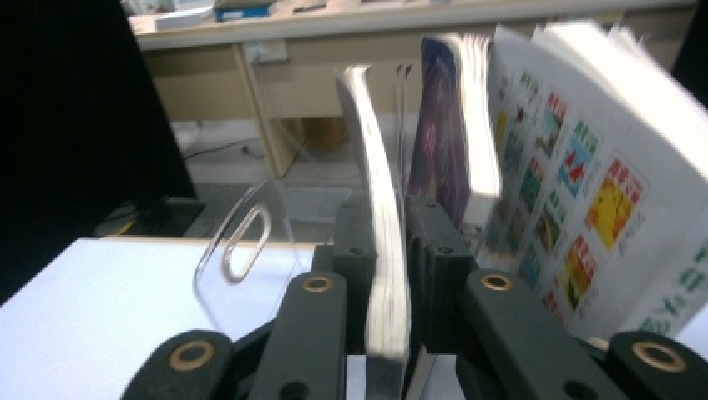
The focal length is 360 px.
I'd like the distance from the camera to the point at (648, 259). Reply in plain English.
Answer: In camera coordinates, the point at (648, 259) has a depth of 11.0 cm.
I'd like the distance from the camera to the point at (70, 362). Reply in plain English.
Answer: In camera coordinates, the point at (70, 362) has a depth of 37.3 cm.
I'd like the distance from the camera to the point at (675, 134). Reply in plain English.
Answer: In camera coordinates, the point at (675, 134) has a depth of 10.7 cm.
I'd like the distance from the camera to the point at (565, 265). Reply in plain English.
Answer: In camera coordinates, the point at (565, 265) has a depth of 16.1 cm.
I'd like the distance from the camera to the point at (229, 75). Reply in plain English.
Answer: In camera coordinates, the point at (229, 75) has a depth of 157.9 cm.
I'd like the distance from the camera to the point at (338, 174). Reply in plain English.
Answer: In camera coordinates, the point at (338, 174) has a depth of 184.3 cm.
